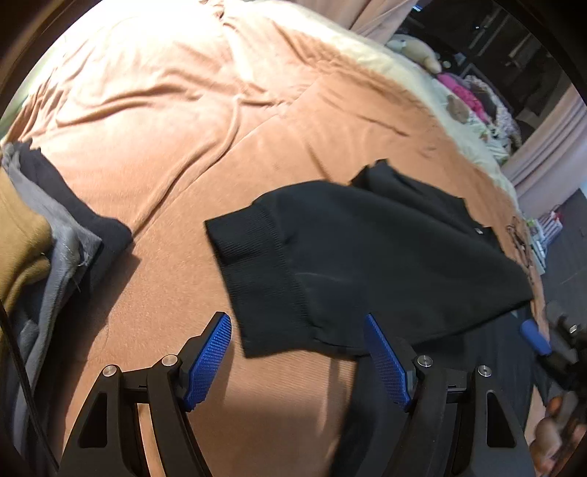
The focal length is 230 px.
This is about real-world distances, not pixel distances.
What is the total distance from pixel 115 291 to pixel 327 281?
16.0 cm

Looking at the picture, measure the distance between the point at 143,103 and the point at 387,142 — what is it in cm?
44.2

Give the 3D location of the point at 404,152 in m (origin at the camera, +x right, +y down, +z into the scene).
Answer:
(0.233, -0.215, 0.401)

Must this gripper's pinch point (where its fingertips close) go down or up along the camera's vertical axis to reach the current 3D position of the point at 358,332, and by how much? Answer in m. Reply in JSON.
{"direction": "down", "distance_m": 0.026}

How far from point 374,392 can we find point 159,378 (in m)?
0.151

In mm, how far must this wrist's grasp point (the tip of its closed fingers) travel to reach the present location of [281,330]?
27

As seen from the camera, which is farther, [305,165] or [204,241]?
[305,165]

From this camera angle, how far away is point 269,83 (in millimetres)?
348

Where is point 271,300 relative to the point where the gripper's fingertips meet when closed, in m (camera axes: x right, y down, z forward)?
(-0.016, -0.002, 0.025)

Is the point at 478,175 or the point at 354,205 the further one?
the point at 478,175

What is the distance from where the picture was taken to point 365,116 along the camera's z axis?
16.31 inches

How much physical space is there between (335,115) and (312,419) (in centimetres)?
45.8

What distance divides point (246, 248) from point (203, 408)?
0.118 m

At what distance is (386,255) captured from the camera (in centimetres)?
19.5

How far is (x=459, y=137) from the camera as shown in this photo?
61.5cm

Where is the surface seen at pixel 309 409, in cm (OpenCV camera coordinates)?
(1.1, 11.0, 13.2)

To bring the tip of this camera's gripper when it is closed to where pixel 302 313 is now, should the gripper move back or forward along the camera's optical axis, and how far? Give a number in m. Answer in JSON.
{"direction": "forward", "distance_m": 0.026}

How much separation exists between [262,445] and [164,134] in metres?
0.311

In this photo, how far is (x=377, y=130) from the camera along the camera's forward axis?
40.7cm

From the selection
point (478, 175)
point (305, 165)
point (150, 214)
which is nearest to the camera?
point (150, 214)

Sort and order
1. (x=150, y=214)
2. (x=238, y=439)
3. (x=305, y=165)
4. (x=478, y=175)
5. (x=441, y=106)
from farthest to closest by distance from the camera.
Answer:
(x=441, y=106), (x=478, y=175), (x=305, y=165), (x=150, y=214), (x=238, y=439)

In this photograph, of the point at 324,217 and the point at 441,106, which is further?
the point at 441,106

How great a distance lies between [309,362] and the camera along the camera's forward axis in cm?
14.9

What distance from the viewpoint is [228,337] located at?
111 mm

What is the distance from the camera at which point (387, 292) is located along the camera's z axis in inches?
7.19

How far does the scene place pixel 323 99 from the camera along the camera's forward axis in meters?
0.395

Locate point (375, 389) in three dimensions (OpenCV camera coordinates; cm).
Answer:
(6.3, 10.6, 14.4)
